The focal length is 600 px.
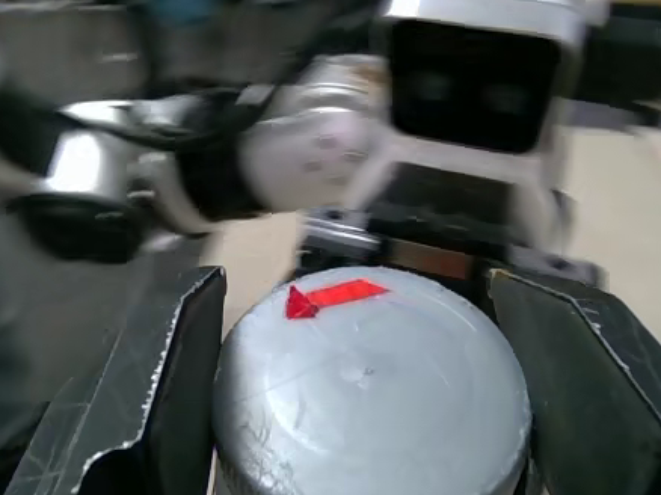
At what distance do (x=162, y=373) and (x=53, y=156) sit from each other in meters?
0.25

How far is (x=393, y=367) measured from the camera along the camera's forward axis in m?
0.09

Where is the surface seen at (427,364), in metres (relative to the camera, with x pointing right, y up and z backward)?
(0.014, -0.017, -0.089)

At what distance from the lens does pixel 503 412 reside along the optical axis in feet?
0.28

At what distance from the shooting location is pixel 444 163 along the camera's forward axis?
155 mm

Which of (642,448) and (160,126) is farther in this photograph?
(160,126)

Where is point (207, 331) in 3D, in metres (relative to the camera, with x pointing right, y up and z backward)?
(-0.018, -0.012, -0.086)

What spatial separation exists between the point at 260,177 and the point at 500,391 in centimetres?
20.9

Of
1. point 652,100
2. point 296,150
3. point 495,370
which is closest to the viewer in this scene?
point 495,370

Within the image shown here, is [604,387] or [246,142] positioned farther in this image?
[246,142]

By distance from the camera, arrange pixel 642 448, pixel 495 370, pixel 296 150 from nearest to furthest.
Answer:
pixel 642 448 < pixel 495 370 < pixel 296 150

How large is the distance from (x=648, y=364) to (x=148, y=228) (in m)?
0.27

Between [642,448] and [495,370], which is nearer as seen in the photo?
[642,448]

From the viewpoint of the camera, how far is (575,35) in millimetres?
118

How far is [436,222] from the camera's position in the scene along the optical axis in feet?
0.50

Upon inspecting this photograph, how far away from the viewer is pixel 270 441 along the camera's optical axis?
7.8 cm

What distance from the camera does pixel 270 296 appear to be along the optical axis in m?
0.10

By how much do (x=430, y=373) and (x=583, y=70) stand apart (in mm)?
90

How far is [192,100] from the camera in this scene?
300mm

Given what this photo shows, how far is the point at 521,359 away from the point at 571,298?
0.02 metres

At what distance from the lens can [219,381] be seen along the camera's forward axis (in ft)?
0.28

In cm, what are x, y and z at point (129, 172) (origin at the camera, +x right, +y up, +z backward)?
(-10.0, 3.7, -29.1)
